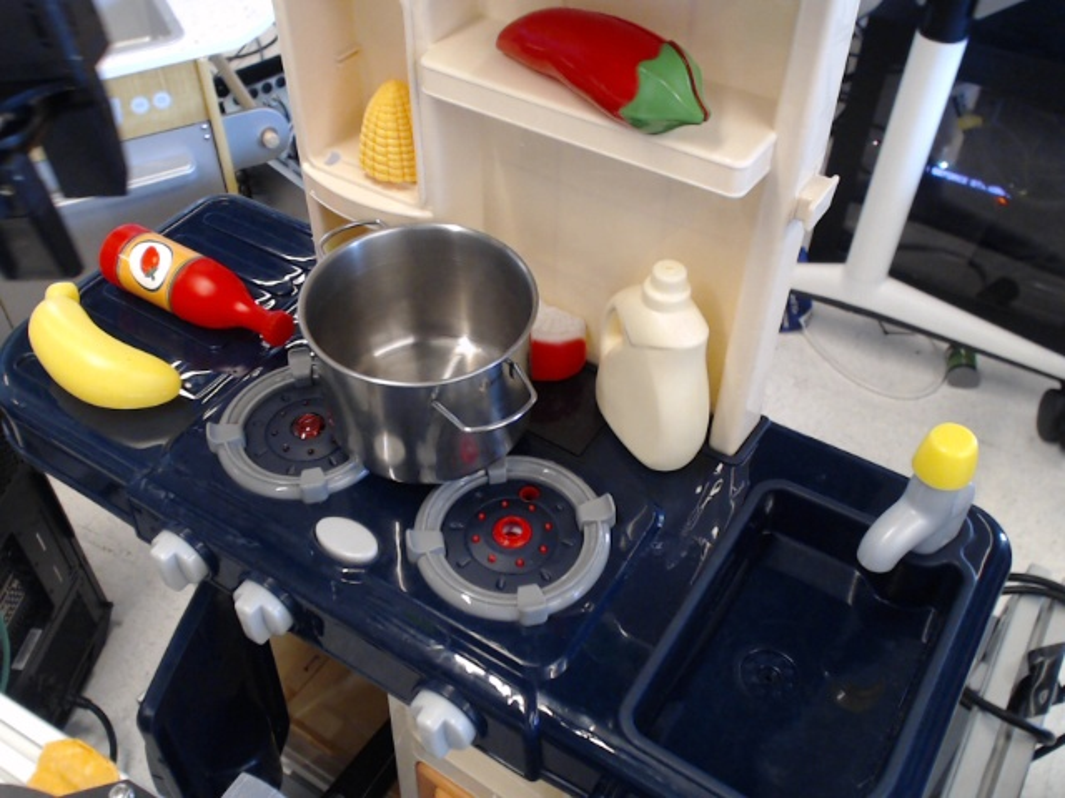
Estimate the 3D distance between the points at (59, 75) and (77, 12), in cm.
2.0
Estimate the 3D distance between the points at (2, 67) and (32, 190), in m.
0.037
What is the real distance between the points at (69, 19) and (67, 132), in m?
0.071
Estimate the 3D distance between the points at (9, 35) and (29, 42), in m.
0.006
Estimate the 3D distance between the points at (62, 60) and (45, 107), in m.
0.046
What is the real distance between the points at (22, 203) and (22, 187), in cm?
0.5
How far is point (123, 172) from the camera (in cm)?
37.7
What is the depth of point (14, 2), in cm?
28.9
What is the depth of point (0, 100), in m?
0.299
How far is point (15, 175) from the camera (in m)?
0.307
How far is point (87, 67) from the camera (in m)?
0.310
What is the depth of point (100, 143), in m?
0.366
